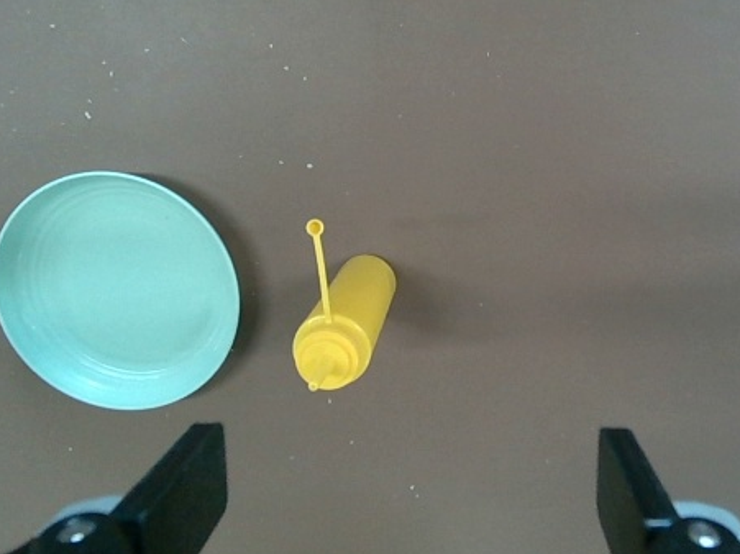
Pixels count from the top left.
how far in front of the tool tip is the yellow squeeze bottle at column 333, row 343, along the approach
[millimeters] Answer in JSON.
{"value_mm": 204}

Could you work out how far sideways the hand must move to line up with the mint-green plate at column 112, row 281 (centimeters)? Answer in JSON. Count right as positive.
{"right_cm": -27.2}

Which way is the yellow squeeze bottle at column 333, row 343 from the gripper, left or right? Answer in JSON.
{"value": "left"}

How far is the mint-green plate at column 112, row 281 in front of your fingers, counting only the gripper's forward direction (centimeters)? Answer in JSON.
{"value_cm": 35.6}

